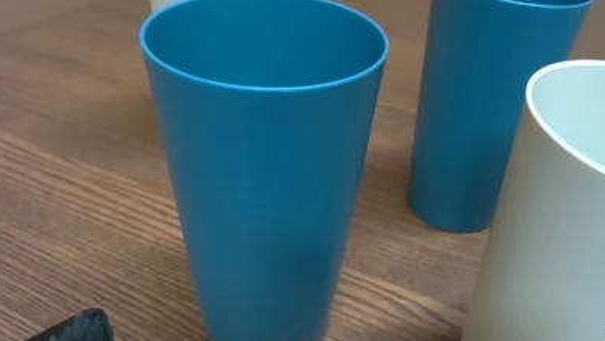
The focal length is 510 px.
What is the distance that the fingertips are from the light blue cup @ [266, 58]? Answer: 168 millimeters
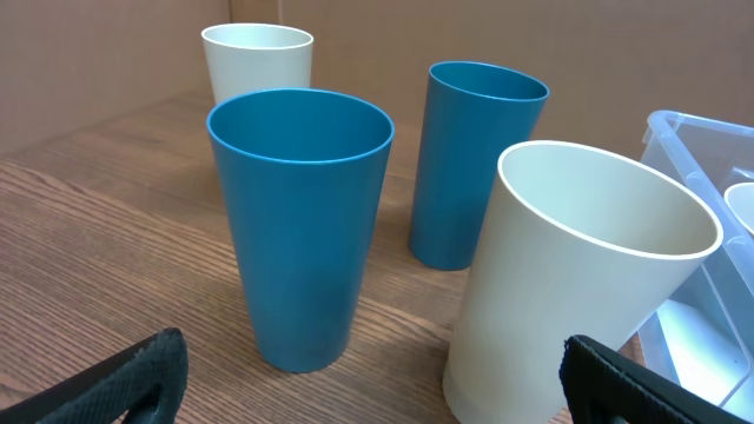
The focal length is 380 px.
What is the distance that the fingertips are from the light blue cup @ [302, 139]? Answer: 168 millimeters
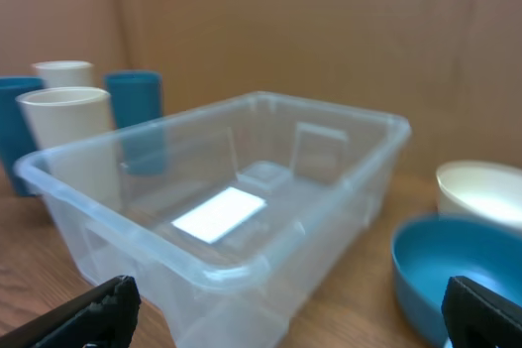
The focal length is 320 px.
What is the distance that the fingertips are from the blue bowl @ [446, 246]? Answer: 335 millimeters
